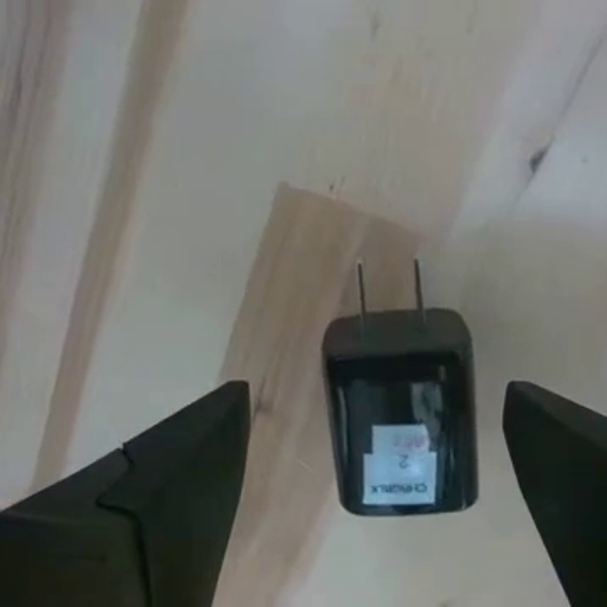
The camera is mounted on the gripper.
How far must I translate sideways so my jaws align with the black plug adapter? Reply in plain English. It's 0.4 centimetres to the right.
